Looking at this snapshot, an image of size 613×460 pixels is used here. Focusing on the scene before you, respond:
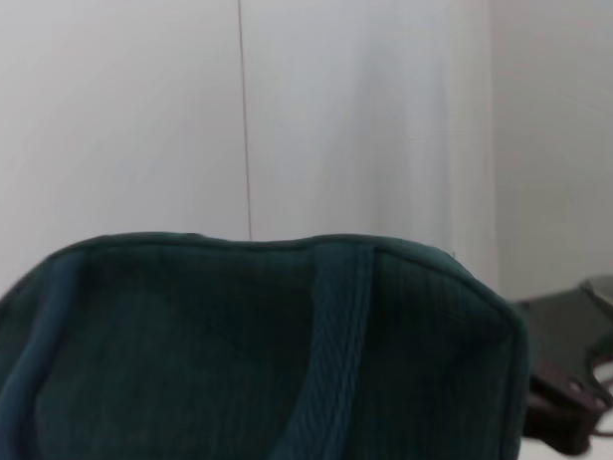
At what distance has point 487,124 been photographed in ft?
5.182

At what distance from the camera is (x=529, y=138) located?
5.240 feet

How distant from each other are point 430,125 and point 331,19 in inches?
16.14

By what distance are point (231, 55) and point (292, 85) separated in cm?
12.4

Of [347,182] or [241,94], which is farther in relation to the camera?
[347,182]

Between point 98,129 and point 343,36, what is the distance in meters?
0.494

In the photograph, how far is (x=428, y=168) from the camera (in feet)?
3.952

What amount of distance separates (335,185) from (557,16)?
1.007 m

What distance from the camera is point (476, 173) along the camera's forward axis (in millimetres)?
1480

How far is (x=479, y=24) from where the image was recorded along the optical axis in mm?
1529

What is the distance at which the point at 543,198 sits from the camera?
62.19 inches

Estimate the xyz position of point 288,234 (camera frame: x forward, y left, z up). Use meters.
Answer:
(0.775, 0.024, -0.006)

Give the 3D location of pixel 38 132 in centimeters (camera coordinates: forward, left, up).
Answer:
(48.1, 21.2, 7.7)

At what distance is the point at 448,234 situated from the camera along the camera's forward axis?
130.3cm

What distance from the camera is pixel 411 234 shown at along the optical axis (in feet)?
3.690

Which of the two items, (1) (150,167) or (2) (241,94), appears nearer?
(1) (150,167)

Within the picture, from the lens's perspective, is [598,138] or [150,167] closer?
[150,167]
